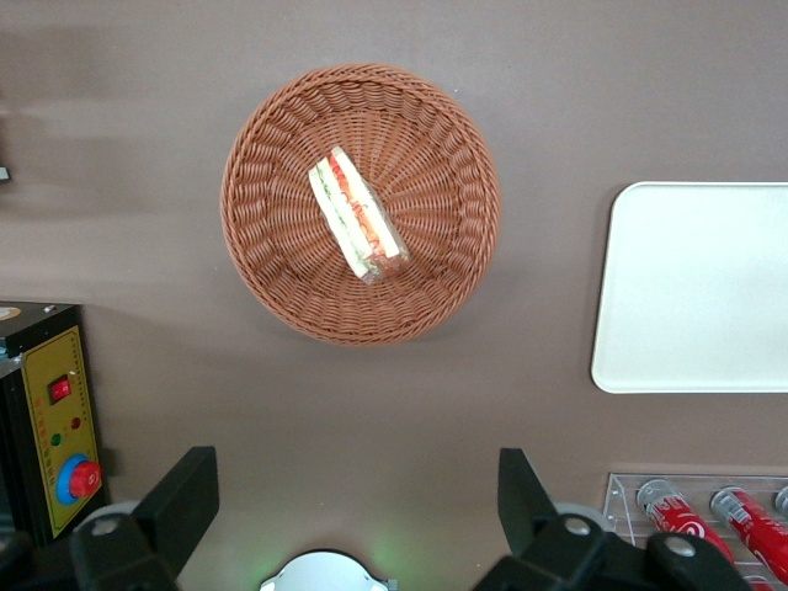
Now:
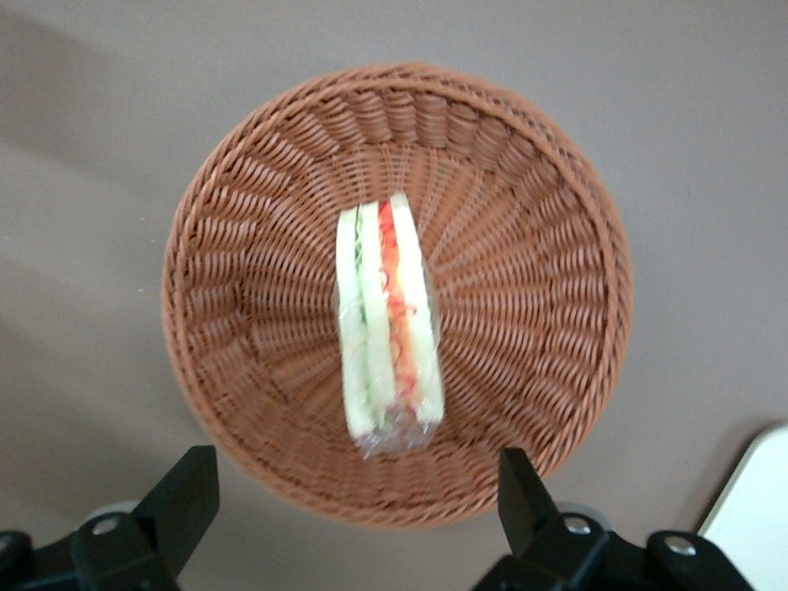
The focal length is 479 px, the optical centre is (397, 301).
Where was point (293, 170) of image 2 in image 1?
[271, 159]
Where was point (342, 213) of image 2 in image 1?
[309, 172]
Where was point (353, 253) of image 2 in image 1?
[323, 191]
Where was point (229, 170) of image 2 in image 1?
[238, 175]
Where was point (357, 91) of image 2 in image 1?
[287, 100]
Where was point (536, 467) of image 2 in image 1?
[475, 267]
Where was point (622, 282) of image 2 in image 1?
[477, 142]
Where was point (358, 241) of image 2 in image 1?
[324, 183]
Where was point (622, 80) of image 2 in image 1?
[438, 17]
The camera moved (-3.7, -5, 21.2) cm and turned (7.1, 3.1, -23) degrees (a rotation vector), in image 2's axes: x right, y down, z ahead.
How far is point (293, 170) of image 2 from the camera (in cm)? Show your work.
Same point in image 1: (271, 159)
Lens distortion: small
With the camera's turn undone = (271, 159) rotated by (-7.1, -3.1, 23) degrees = (301, 177)
Disparity in x = 301 - 293 = 8 px, too small to triangulate
Estimated depth: about 32.4 cm
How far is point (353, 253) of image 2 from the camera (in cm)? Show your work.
Same point in image 1: (323, 191)
Lens distortion: small
With the camera's turn undone = (323, 191) rotated by (-7.1, -3.1, 23) degrees = (336, 225)
Disparity in y = 225 - 253 = -28 px
Pixels from centre = 225 - 301 = -76 px
Depth = (focal length * move down - pixels from centre * move ahead) / disparity = (479 * (-5) - (-76) * 21.2) / (-28) = (-2395 - (-1611.2)) / (-28) = -783.8 / (-28) = 28.0 cm
